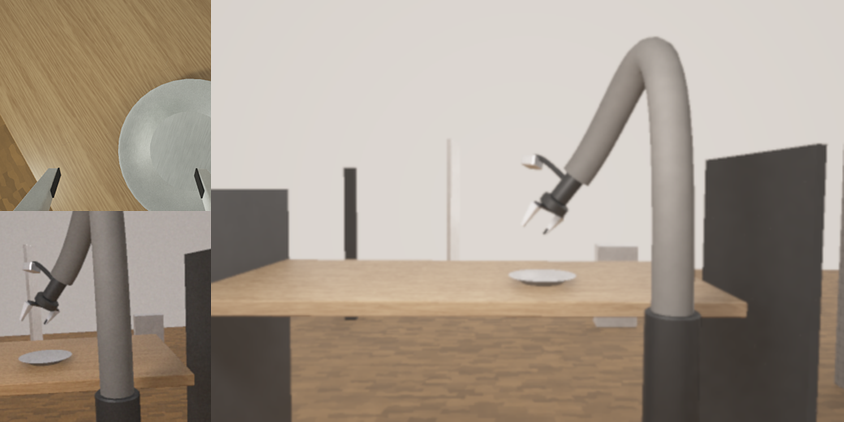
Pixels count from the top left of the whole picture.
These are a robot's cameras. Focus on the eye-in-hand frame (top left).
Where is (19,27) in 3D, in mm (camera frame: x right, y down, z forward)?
(-121, -110, 340)

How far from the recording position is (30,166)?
12.57 inches

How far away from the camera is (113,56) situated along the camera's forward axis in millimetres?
285

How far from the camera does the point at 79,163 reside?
0.961 ft

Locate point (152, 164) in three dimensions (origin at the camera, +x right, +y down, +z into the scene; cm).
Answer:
(5.5, 6.8, 25.4)

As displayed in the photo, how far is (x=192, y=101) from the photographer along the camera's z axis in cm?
23.8

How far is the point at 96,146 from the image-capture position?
11.25 inches

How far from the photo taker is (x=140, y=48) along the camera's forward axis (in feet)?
0.894

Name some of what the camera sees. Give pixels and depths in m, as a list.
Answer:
- plate [190, 141]: 0.241 m

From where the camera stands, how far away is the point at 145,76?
0.880ft

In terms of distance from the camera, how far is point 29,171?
117.8 centimetres
